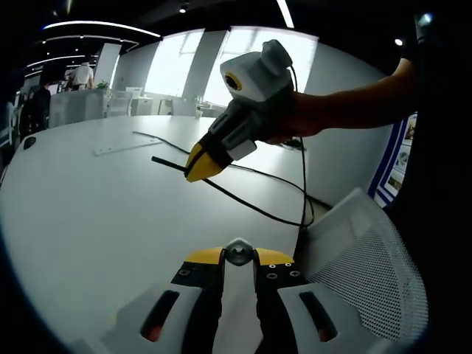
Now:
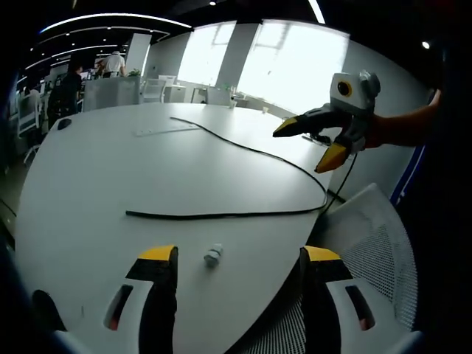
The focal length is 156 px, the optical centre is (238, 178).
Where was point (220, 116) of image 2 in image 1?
[185, 128]
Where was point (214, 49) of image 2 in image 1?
[182, 59]
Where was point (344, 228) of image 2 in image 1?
[331, 236]
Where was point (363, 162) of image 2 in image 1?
[338, 163]
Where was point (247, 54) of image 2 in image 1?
[214, 62]
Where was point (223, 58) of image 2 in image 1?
[189, 68]
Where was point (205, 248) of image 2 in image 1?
hidden
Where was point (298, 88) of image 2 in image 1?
hidden
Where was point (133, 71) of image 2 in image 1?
[101, 84]
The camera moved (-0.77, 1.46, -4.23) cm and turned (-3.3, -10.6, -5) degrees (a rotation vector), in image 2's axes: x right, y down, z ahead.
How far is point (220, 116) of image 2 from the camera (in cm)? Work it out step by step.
Match in image 1: (185, 128)
Lens distortion: small
Without the rotation = (185, 128) rotated by (3.3, 10.6, 5) degrees = (220, 117)
Shift in y = 117 − 116 = 1 px, too small to triangulate
Depth ≈ 97.5 cm
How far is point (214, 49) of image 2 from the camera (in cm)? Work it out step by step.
Match in image 1: (182, 59)
Lens distortion: too large to triangulate
Depth ≈ 303.3 cm
